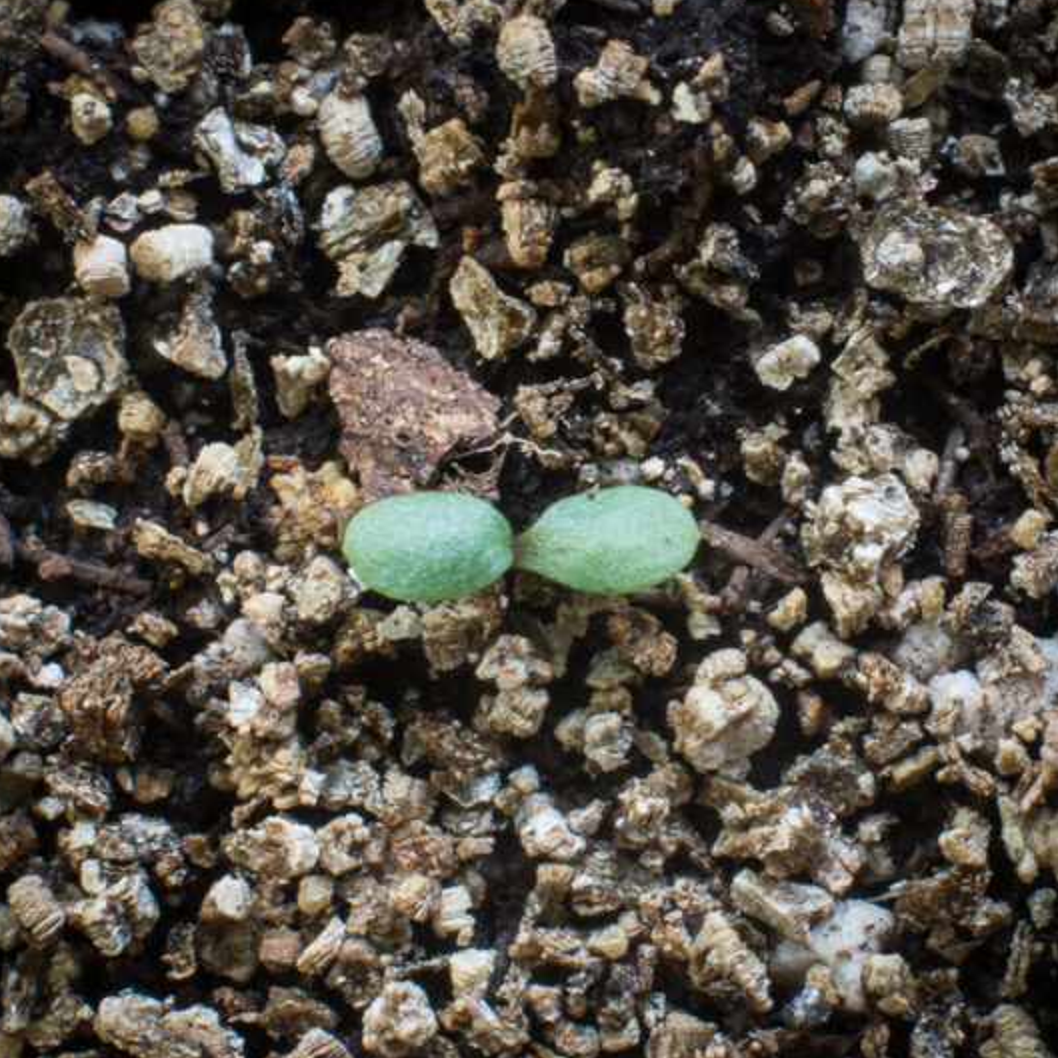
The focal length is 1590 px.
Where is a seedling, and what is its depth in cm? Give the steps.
Position in the image: (549, 549)
Edge pixels: (345, 549), (697, 537)
Apparent span = √((697 - 345)² + (549 - 537)²) = 352 px
True span ≈ 1.1 cm
Depth = focal length · true span / apparent span = 1590 · 1.1 / 352 = 5.0 cm
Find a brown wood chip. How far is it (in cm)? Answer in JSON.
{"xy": [403, 409], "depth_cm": 5.1}
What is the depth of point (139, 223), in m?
0.052
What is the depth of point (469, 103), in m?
0.050
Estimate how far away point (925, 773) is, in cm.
4.9
